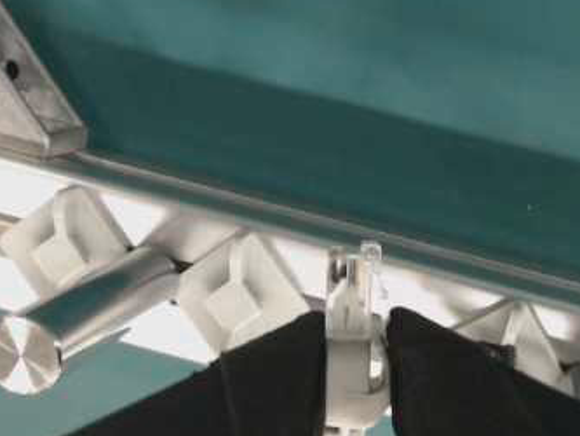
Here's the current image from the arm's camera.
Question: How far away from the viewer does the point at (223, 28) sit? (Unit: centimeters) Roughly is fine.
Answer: Around 23 cm.

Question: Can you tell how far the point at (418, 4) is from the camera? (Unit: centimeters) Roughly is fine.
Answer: The point at (418, 4) sits about 22 cm away.

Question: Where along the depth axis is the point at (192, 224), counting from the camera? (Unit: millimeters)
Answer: 208 mm, roughly.

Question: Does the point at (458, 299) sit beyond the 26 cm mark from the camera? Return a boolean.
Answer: False

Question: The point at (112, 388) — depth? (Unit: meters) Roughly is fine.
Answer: Maybe 0.25 m.

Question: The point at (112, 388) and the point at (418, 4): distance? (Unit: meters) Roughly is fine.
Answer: ~0.11 m

